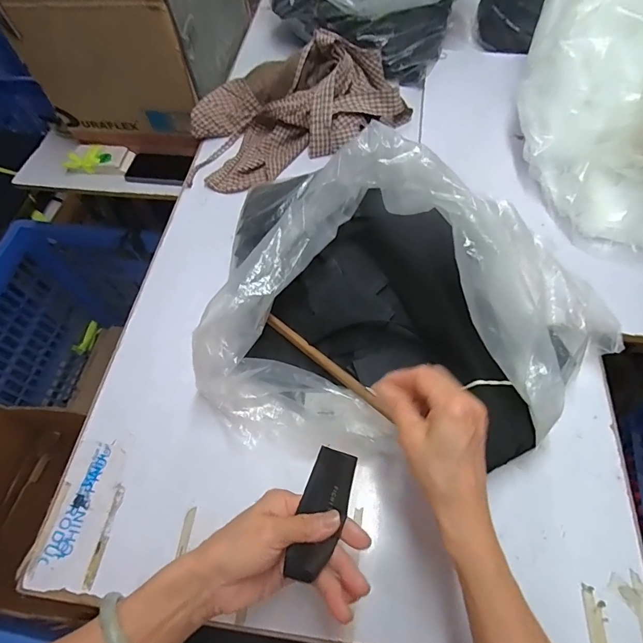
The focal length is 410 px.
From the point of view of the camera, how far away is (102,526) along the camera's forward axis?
0.439m

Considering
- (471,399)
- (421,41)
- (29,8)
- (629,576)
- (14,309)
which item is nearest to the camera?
(471,399)

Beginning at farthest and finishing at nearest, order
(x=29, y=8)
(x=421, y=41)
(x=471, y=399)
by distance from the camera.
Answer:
1. (x=421, y=41)
2. (x=29, y=8)
3. (x=471, y=399)

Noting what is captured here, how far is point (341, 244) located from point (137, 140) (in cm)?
56.7

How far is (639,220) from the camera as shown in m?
0.527

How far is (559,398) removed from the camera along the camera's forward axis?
0.411 m

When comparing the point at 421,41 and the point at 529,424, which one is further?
the point at 421,41

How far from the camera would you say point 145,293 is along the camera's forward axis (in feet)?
1.909

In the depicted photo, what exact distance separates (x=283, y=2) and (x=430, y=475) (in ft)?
2.854

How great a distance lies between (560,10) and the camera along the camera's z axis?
558 mm

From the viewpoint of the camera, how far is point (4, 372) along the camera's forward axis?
1061 mm

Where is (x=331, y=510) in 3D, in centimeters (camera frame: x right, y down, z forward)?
(0.8, 15.6, 33.7)

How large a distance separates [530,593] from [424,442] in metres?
0.233

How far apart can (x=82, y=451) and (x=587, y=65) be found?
0.777 metres

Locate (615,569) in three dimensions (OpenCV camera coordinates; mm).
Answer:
(283, 239, 394)

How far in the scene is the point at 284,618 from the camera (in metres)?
0.404

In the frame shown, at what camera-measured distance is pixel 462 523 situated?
0.933 feet

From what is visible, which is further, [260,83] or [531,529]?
[260,83]

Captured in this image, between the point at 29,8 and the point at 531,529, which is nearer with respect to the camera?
the point at 531,529

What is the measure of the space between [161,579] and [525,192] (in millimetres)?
640

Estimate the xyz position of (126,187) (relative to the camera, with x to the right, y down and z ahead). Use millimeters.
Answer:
(-391, -269, 820)

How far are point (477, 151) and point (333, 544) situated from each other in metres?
0.609

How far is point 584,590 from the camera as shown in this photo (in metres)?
0.389
